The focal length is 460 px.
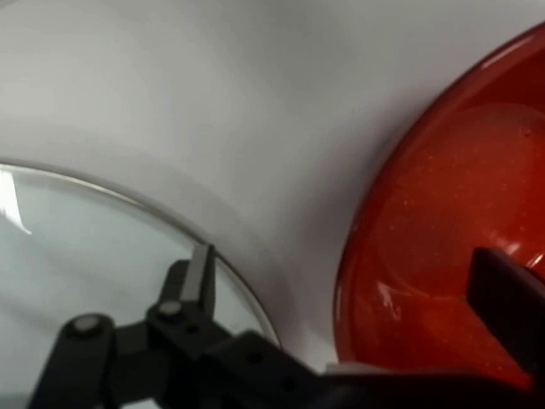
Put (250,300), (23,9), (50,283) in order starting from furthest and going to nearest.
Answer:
1. (250,300)
2. (50,283)
3. (23,9)

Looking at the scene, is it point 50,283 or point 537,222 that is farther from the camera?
point 537,222

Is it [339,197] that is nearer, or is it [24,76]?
[24,76]

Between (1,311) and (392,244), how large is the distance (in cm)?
15.6

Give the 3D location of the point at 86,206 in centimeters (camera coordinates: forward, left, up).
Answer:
(16.4, 6.7, -0.1)

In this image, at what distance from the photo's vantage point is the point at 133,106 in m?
0.16

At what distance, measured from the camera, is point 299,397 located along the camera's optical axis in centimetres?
8.1

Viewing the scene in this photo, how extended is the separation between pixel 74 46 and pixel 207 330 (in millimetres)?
100

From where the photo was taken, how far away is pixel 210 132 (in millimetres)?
166

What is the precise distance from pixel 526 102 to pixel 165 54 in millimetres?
134

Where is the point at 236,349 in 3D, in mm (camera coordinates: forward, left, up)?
(93, 7, -29)

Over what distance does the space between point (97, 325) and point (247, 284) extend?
9.5cm

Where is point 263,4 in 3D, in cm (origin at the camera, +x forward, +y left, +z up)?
(15.3, 0.3, 6.6)

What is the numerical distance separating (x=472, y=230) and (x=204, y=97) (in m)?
0.12

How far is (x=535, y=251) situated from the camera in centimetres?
21.0

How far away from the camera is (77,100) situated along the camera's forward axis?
15.2cm

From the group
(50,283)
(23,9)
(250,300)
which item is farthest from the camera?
(250,300)

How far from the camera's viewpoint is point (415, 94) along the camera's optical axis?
0.18 meters

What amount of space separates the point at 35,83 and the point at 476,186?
168 mm

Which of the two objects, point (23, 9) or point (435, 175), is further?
point (435, 175)

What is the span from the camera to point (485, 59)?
0.17 metres

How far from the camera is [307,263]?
196 millimetres

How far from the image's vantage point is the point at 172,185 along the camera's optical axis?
0.17 m
